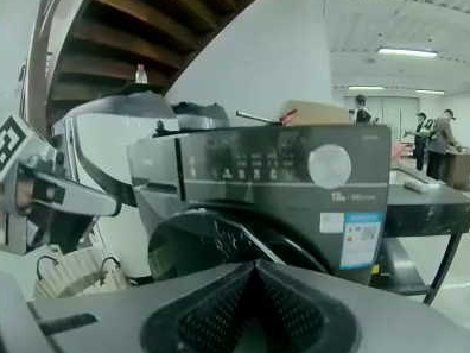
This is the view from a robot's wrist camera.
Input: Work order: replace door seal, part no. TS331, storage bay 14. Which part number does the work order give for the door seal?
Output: TS331
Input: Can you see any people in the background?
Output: Yes, on the right.
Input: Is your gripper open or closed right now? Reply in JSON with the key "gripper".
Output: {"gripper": "closed"}
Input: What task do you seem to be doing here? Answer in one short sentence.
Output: I seem to be working at a front-loading washing machine, perhaps to do laundry.
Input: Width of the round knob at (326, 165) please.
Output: 6.5 centimetres.
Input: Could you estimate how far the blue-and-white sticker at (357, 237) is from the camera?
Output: 27.7 centimetres.
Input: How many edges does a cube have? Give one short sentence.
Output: A cube has twelve edges.
